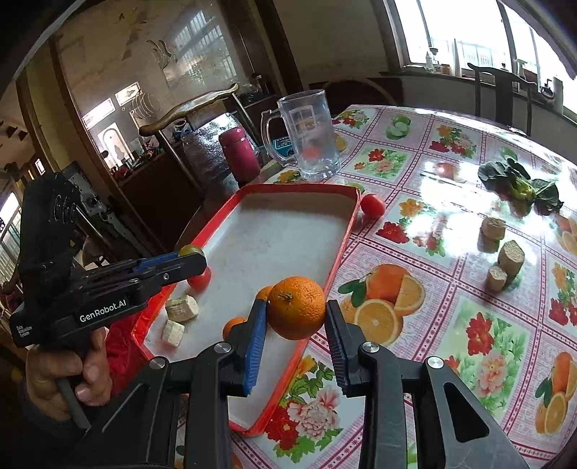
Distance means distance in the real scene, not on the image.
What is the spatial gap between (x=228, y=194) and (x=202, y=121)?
0.38 m

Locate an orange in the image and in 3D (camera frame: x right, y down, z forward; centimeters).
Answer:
[296,307], at (0.2, 3.0, 10.8)

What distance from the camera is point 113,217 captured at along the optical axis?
2.860ft

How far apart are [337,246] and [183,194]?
106.9 centimetres

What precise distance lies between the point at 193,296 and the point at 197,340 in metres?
0.07

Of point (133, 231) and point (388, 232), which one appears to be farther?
point (133, 231)

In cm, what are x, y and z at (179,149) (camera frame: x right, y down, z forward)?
(-40.1, -34.5, 64.5)

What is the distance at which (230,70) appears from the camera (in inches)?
45.96

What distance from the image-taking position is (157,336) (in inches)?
9.07

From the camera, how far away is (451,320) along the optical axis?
15.8cm

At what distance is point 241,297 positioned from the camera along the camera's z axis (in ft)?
0.80

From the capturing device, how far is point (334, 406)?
14.3 cm

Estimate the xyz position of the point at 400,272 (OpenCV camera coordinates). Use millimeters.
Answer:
(110, 24, 211)

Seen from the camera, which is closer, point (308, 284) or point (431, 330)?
point (308, 284)

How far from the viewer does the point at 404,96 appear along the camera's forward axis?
1.14 meters

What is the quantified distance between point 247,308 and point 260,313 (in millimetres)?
135

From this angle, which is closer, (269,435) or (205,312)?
(269,435)

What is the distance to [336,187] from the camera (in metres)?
0.29
